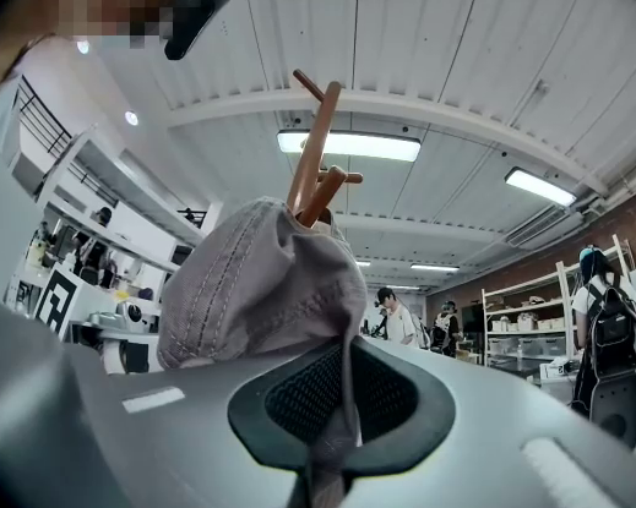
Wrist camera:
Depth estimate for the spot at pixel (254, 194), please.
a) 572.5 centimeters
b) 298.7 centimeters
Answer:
b
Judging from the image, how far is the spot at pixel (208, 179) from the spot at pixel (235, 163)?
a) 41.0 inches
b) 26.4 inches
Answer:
b
